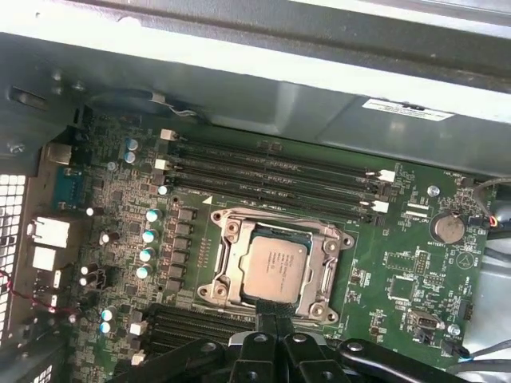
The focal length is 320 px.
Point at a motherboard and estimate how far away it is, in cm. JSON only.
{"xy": [215, 219], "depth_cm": 23.1}
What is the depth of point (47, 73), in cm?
15.6
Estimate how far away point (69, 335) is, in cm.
23.9
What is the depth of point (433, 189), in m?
0.224
